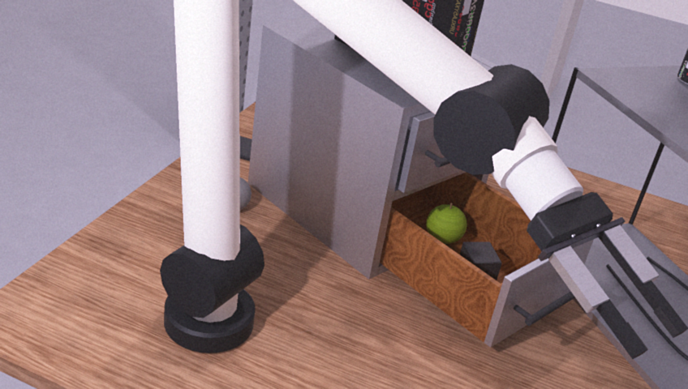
Q1. Please compare pixel (50, 90) and pixel (340, 50) and say which is nearer to the camera.
(a) pixel (340, 50) (b) pixel (50, 90)
A1. a

Q2. Give the depth of the block seen at (482, 257) relative to the camera.
(a) 4.1 ft (b) 2.5 ft (c) 6.9 ft
A2. a

Q3. In this picture, how far from the camera is pixel (396, 214)?
(a) 19.0 ft (b) 8.7 ft (c) 4.0 ft
A3. c

Q4. Which is the more distant of pixel (441, 333) and pixel (257, 120)?
(a) pixel (441, 333) (b) pixel (257, 120)
A4. b

Q5. what is distance of pixel (681, 177) to the camera
(a) 11.2 ft (b) 22.2 ft
A5. a

Q6. What's the z-distance of pixel (332, 47) from the camera?
(a) 2.7 ft (b) 4.1 ft
A6. b

